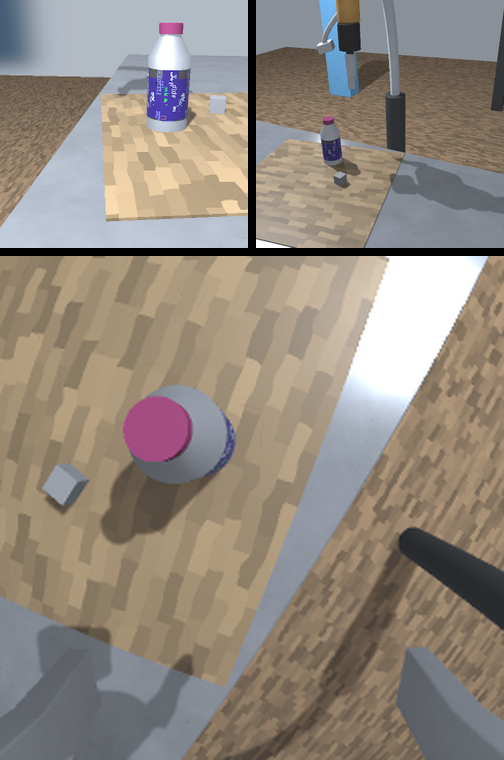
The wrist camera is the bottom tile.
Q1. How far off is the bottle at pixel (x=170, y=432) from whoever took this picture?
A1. ~17.1 centimeters

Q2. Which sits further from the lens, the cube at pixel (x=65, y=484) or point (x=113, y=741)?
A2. point (x=113, y=741)

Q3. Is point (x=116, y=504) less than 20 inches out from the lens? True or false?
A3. true

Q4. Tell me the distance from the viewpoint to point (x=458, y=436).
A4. ~103.5 centimeters

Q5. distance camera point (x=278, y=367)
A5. ~29.8 centimeters

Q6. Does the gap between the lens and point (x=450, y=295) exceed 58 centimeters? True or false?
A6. false

